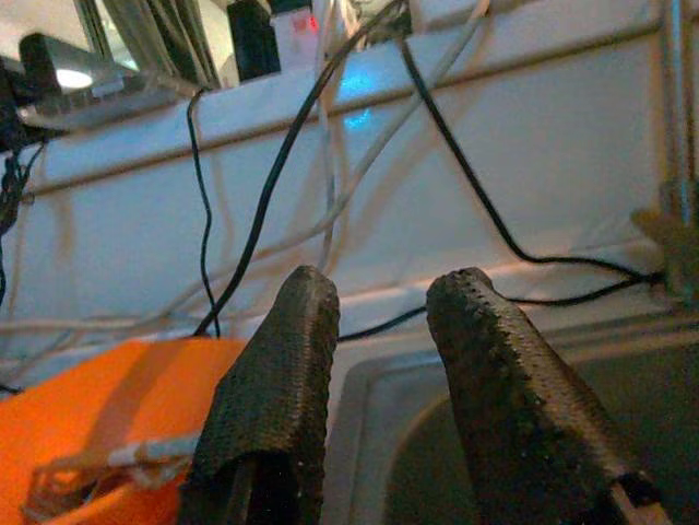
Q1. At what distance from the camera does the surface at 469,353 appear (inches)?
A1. Looks like 3.2 in.

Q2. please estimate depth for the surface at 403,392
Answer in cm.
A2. The depth is 31.9 cm.

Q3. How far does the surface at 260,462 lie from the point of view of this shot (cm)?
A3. About 5.8 cm.

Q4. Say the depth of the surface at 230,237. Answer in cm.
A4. Close to 40.3 cm.

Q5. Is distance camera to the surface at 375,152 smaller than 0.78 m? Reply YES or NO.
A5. YES

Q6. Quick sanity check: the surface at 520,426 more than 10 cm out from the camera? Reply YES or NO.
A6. NO

